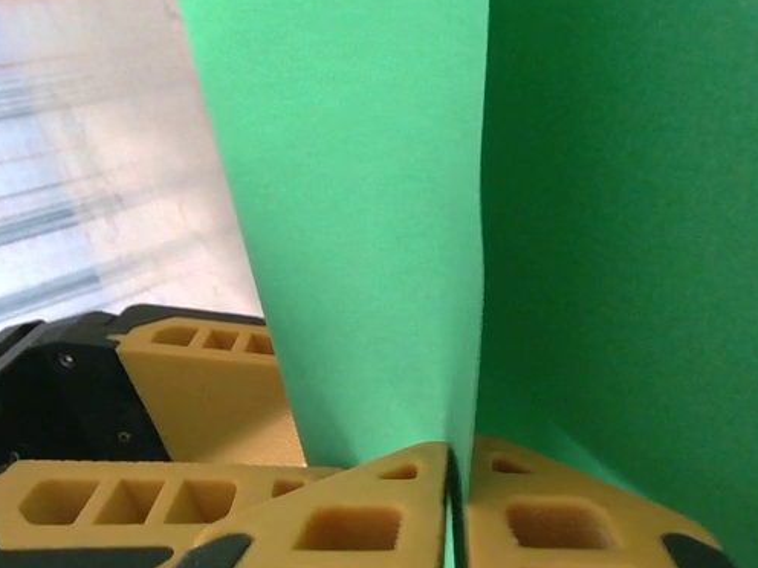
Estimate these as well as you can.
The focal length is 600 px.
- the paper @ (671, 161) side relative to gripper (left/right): right
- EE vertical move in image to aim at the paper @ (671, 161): up
